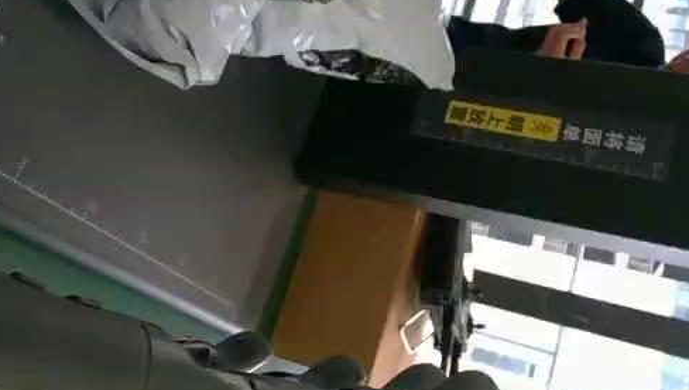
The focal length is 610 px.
Distance, the point at 641,168 to the point at 311,158 in centimetres? 26.0 cm.
How much distance separates the camera from the point at 640,160 in centimetres? 45.2 cm.
Could you estimate how much farther the point at 302,276 is from the camera than the point at 311,158 in centimetres? 8.7 cm.
Check if the point at 527,91 is closer to camera than the point at 134,304. Write 1 for yes and 0 for no. 0
Depth to the point at 345,127, please. [centimetres] 52.7 cm.
What depth does the camera see the point at 641,168 at in centimetres? 45.0 cm.
